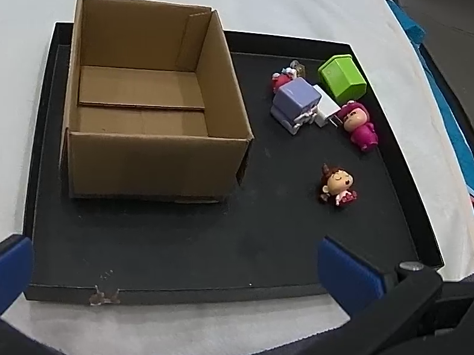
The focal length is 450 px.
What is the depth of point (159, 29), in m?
0.469
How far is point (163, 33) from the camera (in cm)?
47.3
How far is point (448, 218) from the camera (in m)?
0.442
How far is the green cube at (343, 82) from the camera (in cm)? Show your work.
Real size ≈ 5.8 cm
Edges: (329, 57), (353, 99)
Apparent size = √((353 − 329)² + (99 − 57)²) = 48 px
Depth = focal length × real size / apparent size = 450 × 5.8 / 48 = 54.4 cm
